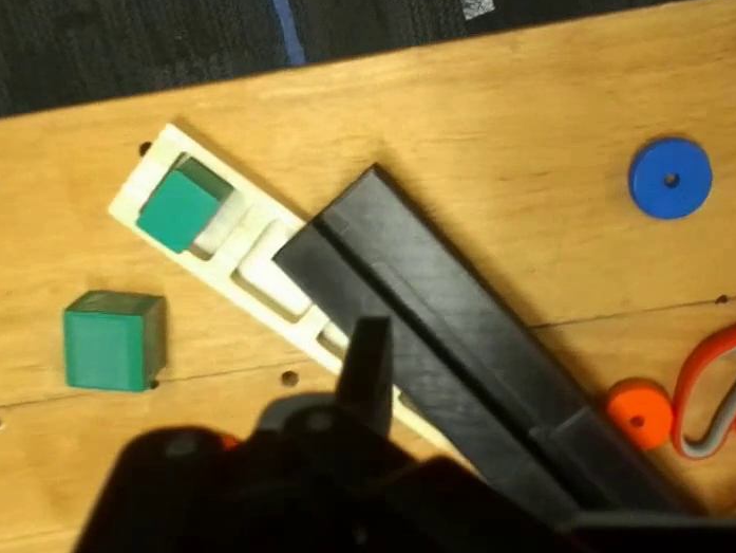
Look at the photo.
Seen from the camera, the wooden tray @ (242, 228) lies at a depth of 37.8 cm.
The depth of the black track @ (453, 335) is 36.8 cm.
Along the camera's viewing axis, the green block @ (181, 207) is 35.1 cm out.
